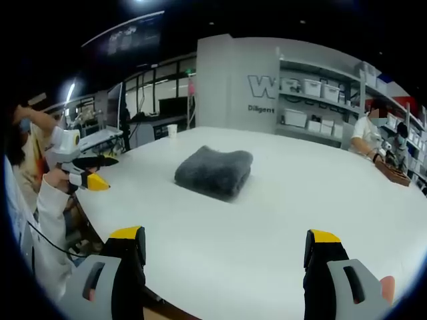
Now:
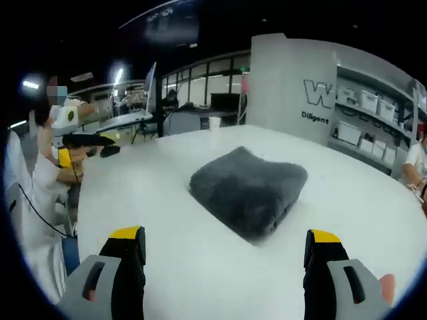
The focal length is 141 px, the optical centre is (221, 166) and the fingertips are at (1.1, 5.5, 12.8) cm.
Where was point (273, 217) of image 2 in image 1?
[235, 182]
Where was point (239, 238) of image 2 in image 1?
[218, 200]
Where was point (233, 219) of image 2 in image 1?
[211, 190]
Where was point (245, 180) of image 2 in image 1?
[212, 166]
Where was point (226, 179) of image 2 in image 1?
[200, 168]
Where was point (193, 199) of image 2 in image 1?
[180, 187]
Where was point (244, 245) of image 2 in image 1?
[222, 203]
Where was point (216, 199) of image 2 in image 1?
[197, 181]
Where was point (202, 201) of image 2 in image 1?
[187, 185]
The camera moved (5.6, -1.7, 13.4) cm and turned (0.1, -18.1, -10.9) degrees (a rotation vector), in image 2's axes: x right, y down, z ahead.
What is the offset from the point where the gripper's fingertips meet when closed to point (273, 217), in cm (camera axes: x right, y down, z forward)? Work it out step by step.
Match in image 1: (235, 182)
Lens distortion: too large to triangulate
Depth: about 17.6 cm
Right of the camera: about 7.2 cm
Down from the camera: about 7.0 cm
Offset = (right, down, depth) - fingertips = (7.2, 7.0, 17.6) - (1.1, 5.5, 12.8) = (6.1, 1.5, 4.8) cm
Between the fingers? no
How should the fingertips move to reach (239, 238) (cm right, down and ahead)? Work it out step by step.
Match in image 1: (218, 200)
Lens distortion: too large to triangulate
Depth: about 19.5 cm
Right of the camera: about 2.9 cm
Down from the camera: about 11.0 cm
Offset = (right, down, depth) - fingertips = (2.9, 11.0, 19.5) - (1.1, 5.5, 12.8) = (1.8, 5.5, 6.7) cm
Between the fingers? no
